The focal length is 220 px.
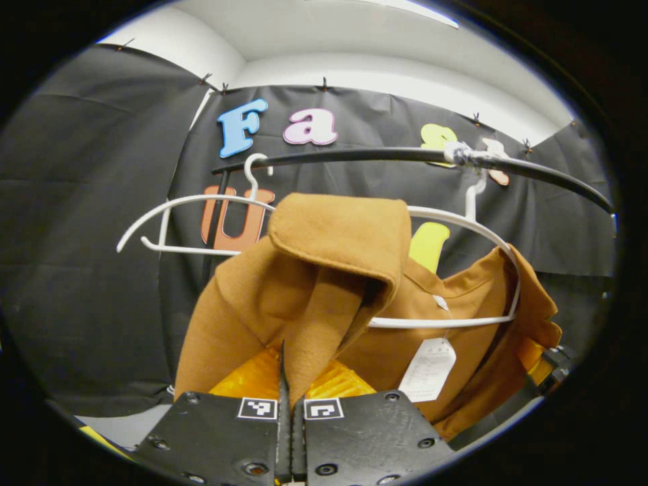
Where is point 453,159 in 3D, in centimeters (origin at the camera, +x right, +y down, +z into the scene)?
(12.1, -8.5, 15.7)

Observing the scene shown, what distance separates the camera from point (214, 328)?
0.113 metres

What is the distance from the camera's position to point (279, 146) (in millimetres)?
760

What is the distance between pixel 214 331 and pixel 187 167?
3.115 ft

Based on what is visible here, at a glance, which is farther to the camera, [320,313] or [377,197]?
[377,197]

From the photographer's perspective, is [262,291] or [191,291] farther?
[191,291]

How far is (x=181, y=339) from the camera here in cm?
73.9

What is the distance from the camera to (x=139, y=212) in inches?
23.93

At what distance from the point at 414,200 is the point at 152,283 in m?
1.088

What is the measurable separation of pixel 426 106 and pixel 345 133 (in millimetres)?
423

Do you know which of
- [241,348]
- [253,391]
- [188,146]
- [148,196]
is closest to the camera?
[253,391]

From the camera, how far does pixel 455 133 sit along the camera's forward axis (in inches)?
25.74

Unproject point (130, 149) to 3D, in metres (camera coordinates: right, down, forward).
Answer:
(-0.725, -0.429, 0.501)

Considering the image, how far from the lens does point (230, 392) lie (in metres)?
0.067

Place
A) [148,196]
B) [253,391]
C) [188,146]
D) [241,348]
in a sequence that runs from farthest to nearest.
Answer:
[188,146] > [148,196] > [241,348] > [253,391]

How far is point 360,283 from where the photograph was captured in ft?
0.344

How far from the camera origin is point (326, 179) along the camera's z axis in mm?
732

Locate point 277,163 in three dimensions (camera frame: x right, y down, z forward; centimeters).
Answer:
(-6.7, -13.7, 29.9)

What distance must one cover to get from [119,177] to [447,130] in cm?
129.8

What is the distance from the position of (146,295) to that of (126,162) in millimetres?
636

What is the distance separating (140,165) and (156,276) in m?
0.542

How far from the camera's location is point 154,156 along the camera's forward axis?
617 millimetres

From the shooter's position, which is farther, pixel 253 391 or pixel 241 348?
pixel 241 348
